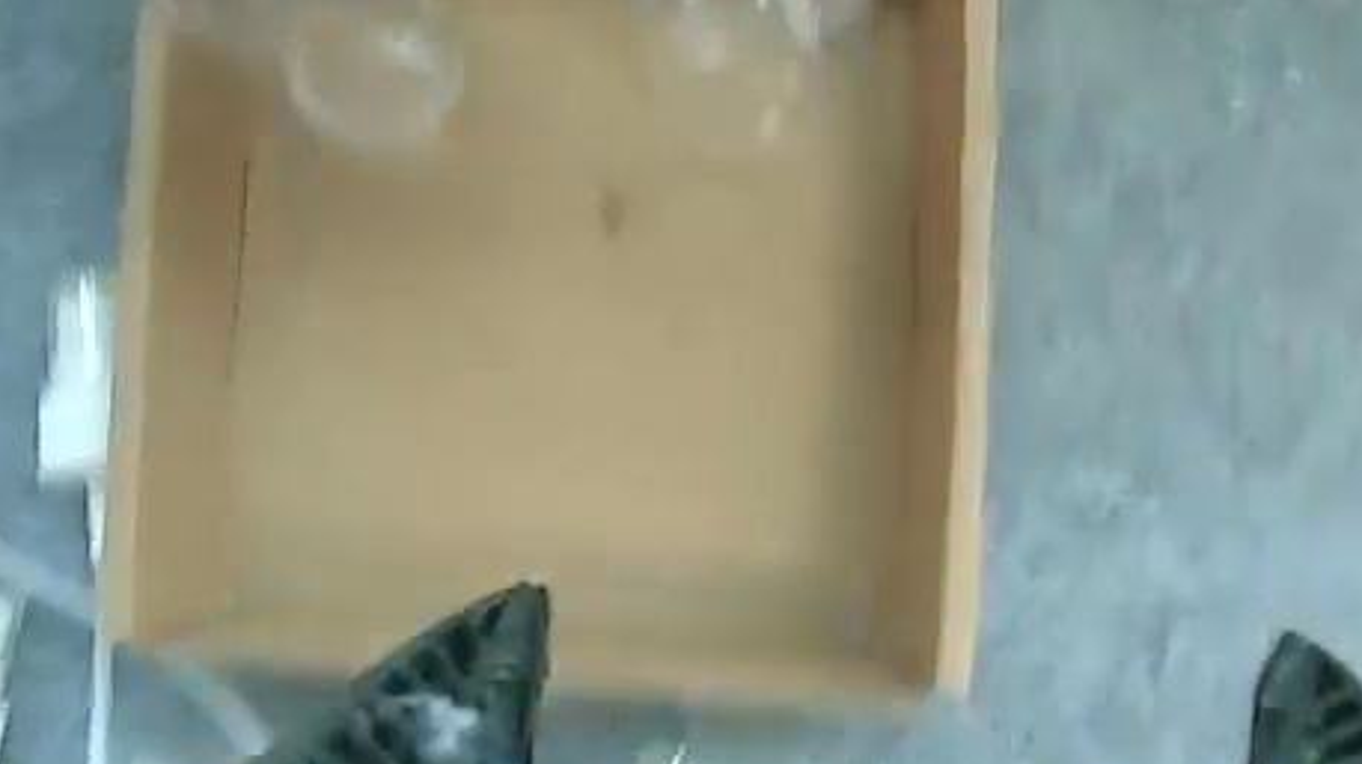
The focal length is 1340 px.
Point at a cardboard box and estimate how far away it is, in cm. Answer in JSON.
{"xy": [599, 361], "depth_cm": 27.5}
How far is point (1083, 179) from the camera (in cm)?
27.3
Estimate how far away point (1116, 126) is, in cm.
27.4
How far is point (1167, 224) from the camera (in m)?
0.27
